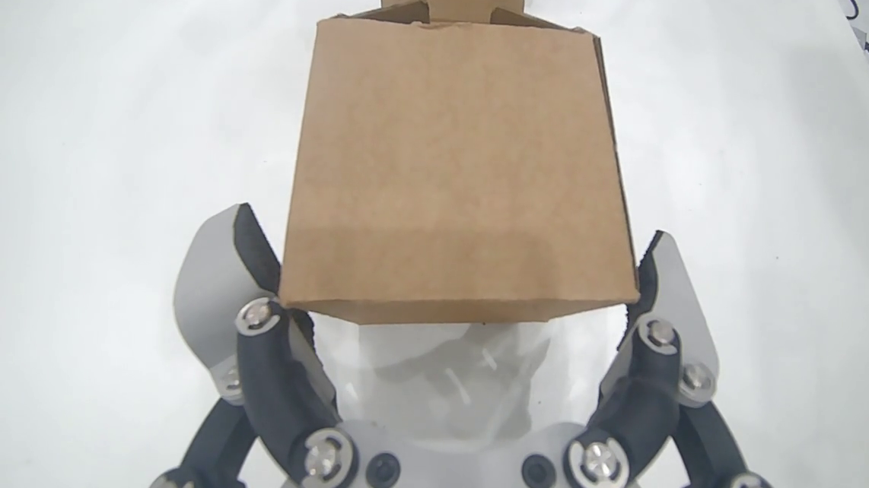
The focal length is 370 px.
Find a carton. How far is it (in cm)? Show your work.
Position in the image: (456, 166)
Edges: (297, 151), (616, 149)
Span in the image = √((616 - 297)² + (151 - 149)²) = 319 px
Real span ≈ 8.0 cm
Depth = focal length × real span / span in the image = 370 × 8.0 / 319 = 9.3 cm
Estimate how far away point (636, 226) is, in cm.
17.6
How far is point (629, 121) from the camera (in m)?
0.197
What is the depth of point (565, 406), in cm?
14.7
